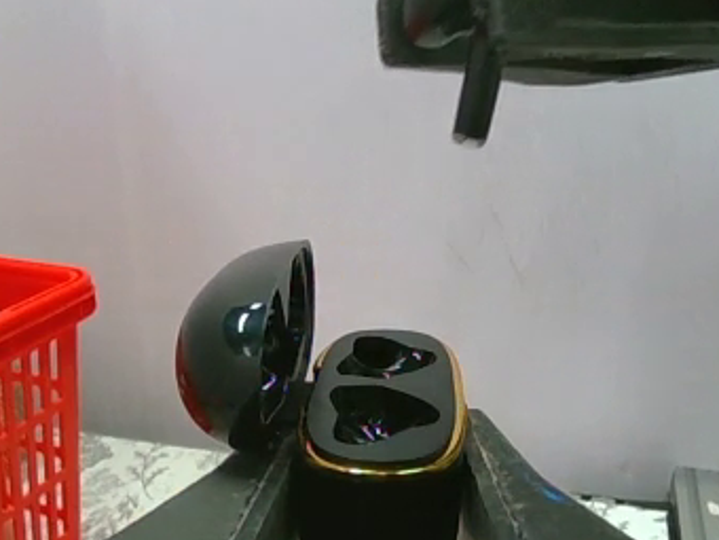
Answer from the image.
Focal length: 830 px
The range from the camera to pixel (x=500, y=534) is 8.5 centimeters.
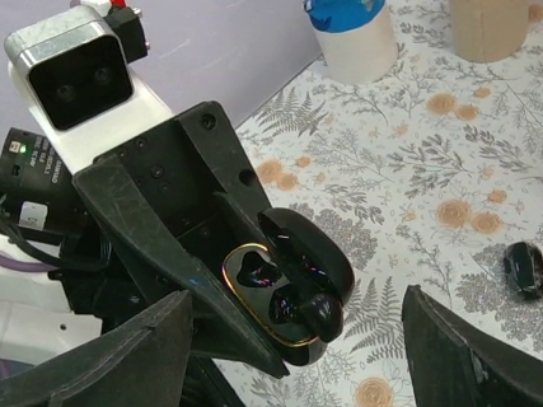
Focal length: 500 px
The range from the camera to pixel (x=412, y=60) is 76.6 centimeters.
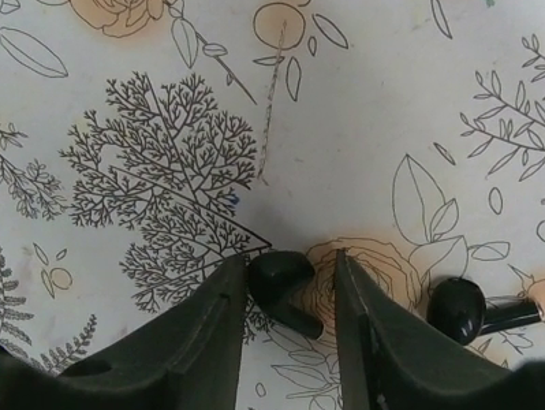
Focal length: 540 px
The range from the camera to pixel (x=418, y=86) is 13.0 centimeters.
